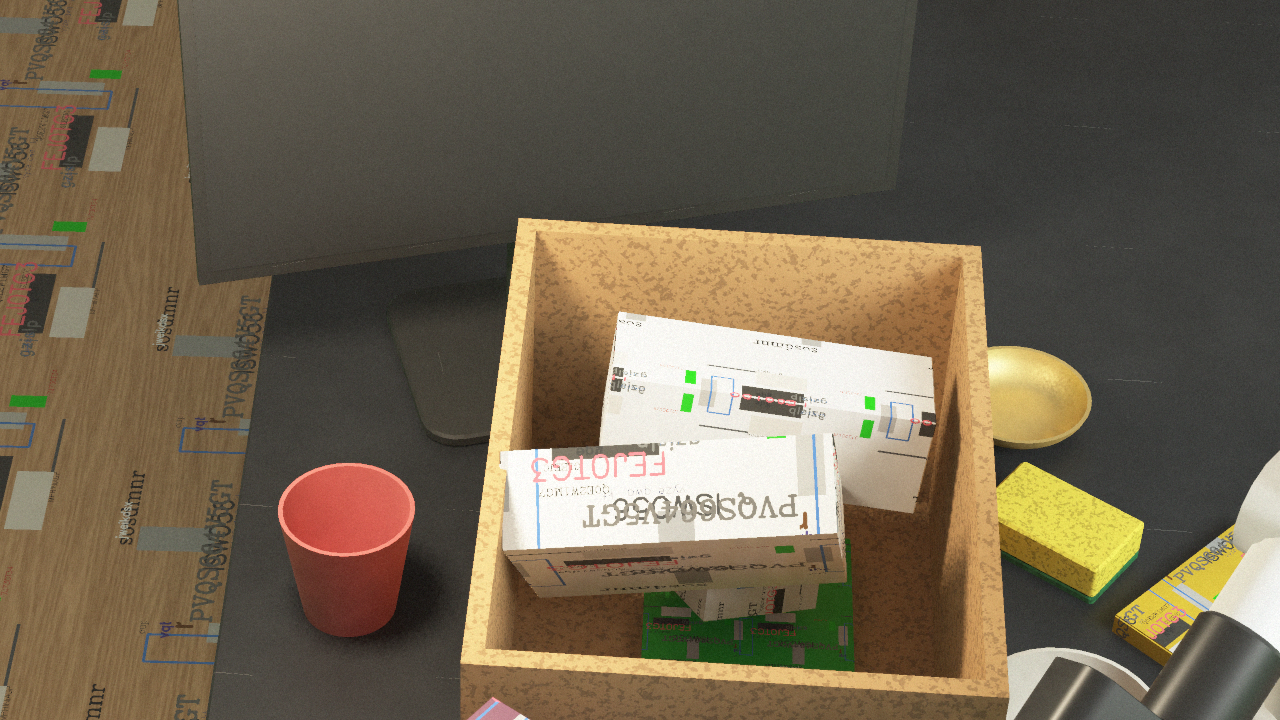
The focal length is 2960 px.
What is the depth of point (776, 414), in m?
1.83
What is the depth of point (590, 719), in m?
1.64
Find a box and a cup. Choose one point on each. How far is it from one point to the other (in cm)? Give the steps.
Box: at (775, 398), depth ≈ 183.0 cm
Cup: at (347, 525), depth ≈ 195.7 cm
Difference across the image ≈ 29.0 cm
Depth difference = 195.7 - 183.0 = 12.7 cm
Distance = sqrt(difference across the image^2 + depth difference^2) = sqrt(29.0^2 + 12.7^2) = 31.7 cm
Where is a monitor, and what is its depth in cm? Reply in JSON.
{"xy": [515, 137], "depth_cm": 201.9}
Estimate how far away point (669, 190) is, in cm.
208.6
